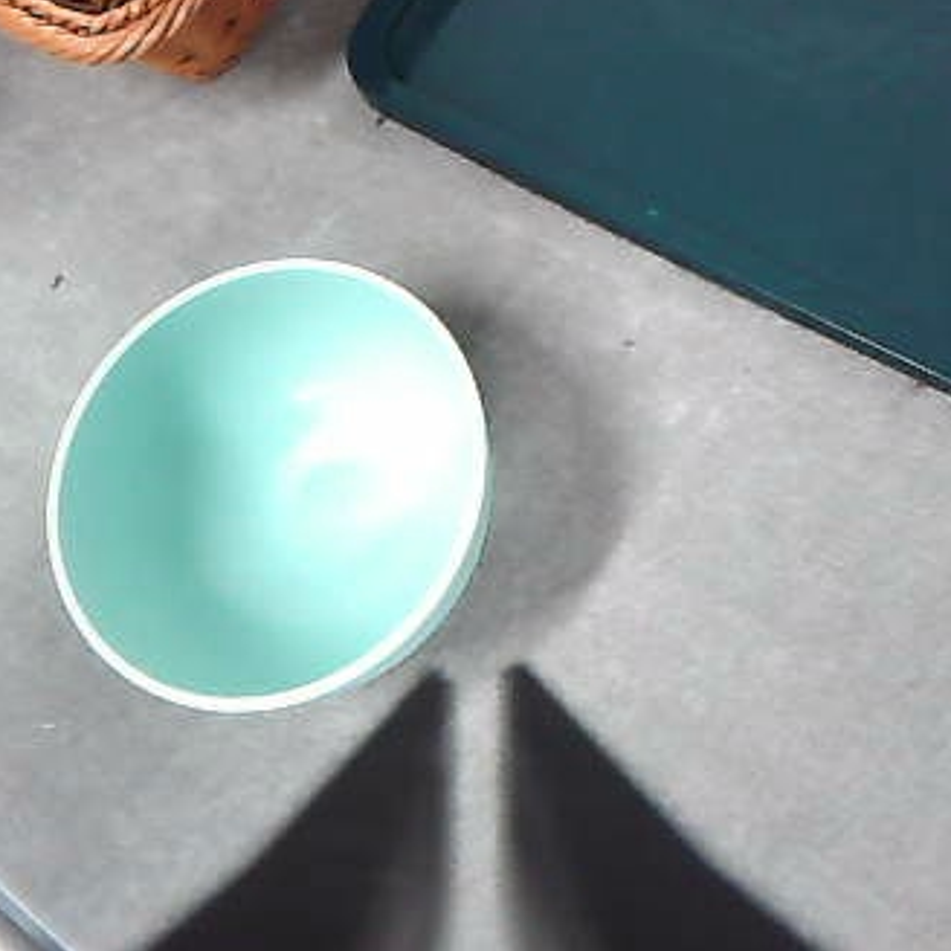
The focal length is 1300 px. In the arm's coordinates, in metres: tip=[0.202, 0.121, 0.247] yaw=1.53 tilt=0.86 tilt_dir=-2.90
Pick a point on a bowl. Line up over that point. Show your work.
Bowl: at (271, 482)
Spot straight below the gripper: (750, 904)
Offset right in the image ≈ -0.129 m
Offset up in the image ≈ 0.116 m
Image right, in the arm's axes = (cos(yaw), sin(yaw)) = (cos(1.53), sin(1.53)) = (0.041, 0.999)
Image up, in the arm's axes = (-sin(yaw), cos(yaw)) = (-0.999, 0.041)
Move = offset right * image right + offset up * image up = -0.129 * (0.041, 0.999) + 0.116 * (-0.999, 0.041) = (-0.121, -0.124) m
New position = tip + move = (0.202, 0.121) + (-0.121, -0.124) = (0.081, -0.003) m
Distance to move = sqrt((-0.121)^2 + (-0.124)^2) = 0.173 m
Lined up already (within 0.02 m)? 0.173 >= 0.02, so no
